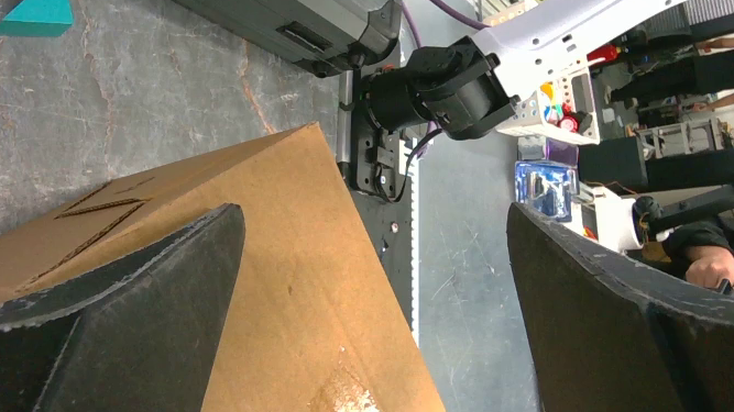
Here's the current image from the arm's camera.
Prompt: Which half of the photo, left or right, would you crop off to get rid of the teal block located at column 40, row 18?
Response: left

Prompt: Which sideways direction, left or right, would bring the gripper nearer to the teal block located at column 40, row 18 as the camera sees it?
Response: left

